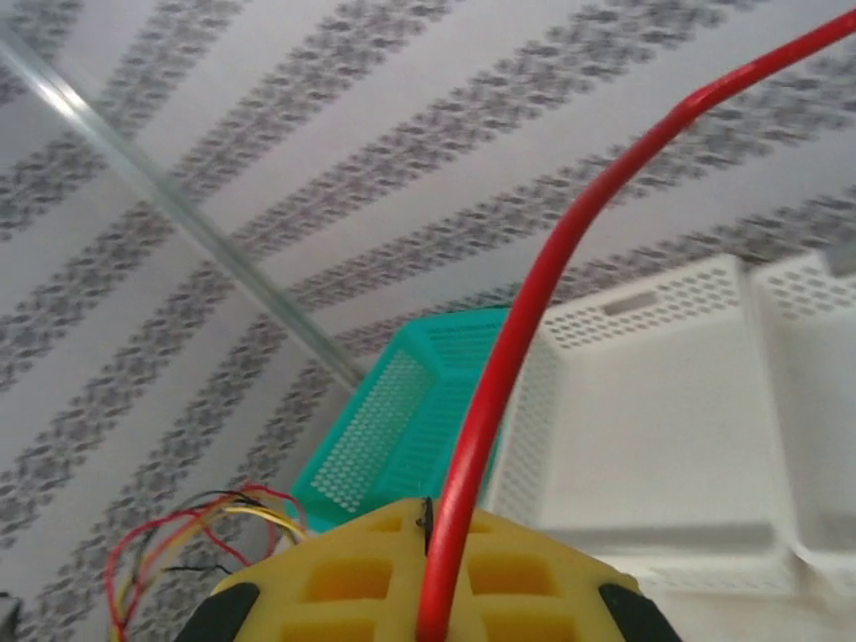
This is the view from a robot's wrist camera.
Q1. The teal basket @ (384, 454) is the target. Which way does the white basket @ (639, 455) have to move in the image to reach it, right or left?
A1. left

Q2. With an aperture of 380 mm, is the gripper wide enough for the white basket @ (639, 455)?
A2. yes

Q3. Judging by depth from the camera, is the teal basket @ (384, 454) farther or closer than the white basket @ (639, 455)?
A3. farther

